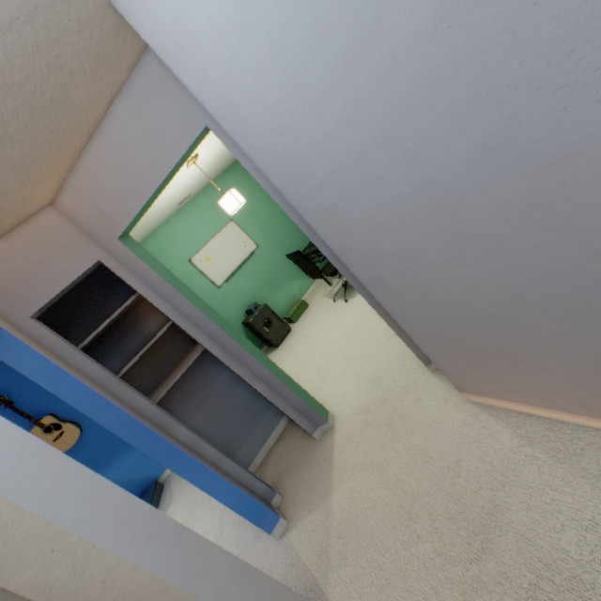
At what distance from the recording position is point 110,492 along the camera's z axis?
0.87m

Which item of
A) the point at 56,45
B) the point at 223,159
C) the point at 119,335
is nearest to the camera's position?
the point at 56,45

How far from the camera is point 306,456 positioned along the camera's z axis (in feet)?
8.07

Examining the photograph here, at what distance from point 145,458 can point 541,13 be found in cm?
513

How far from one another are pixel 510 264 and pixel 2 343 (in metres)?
2.26

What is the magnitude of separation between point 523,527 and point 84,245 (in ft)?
8.77

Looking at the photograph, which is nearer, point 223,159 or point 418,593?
point 418,593

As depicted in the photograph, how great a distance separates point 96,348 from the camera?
92.4 inches

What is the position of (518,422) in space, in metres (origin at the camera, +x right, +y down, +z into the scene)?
(1.11, 0.62, 1.52)

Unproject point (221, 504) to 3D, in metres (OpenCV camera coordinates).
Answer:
(-0.75, 1.92, 2.83)

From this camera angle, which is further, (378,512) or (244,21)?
(378,512)

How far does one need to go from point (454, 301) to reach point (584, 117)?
73 centimetres

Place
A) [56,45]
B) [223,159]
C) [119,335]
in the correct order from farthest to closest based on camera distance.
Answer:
[223,159] → [119,335] → [56,45]

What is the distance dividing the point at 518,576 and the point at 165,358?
2500 millimetres

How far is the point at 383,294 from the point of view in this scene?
149 centimetres

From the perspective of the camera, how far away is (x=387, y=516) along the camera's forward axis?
1.66 meters

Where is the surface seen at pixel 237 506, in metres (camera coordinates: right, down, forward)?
(-0.41, 1.35, 1.96)

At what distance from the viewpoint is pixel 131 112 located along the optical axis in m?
1.56

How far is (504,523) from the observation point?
1280mm

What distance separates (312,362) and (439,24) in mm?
3227

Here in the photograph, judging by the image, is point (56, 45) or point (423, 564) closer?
point (56, 45)

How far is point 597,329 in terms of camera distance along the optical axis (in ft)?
3.06

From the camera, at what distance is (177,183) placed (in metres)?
3.47
